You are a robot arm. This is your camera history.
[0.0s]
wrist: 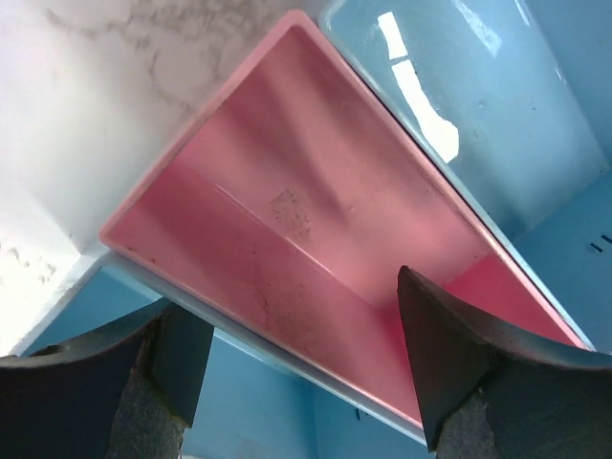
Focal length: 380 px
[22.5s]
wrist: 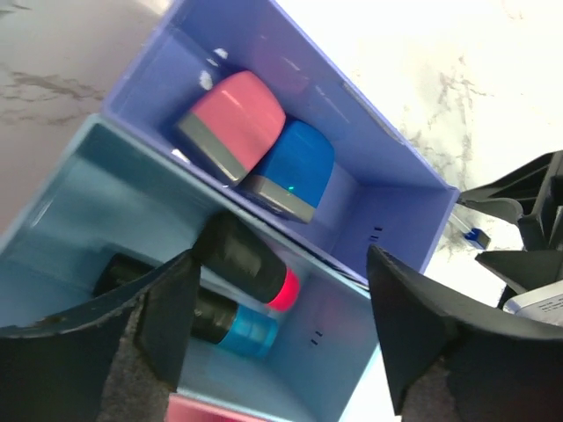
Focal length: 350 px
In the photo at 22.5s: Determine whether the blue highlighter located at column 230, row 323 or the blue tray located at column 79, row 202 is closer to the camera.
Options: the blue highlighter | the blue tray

the blue tray

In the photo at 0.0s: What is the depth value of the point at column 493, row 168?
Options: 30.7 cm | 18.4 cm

18.4 cm

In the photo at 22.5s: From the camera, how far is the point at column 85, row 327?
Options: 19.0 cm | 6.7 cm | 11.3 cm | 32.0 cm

6.7 cm

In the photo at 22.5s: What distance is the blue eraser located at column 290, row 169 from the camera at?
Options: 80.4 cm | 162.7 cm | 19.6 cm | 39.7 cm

19.6 cm

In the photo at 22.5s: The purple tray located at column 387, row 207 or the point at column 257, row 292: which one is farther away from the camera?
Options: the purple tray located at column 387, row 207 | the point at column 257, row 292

the purple tray located at column 387, row 207

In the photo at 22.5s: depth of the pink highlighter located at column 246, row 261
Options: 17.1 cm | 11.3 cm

17.1 cm

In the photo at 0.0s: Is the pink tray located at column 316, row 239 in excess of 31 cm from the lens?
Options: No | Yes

No

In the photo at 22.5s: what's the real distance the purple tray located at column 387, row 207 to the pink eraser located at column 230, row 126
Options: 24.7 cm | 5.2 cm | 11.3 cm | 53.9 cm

11.3 cm

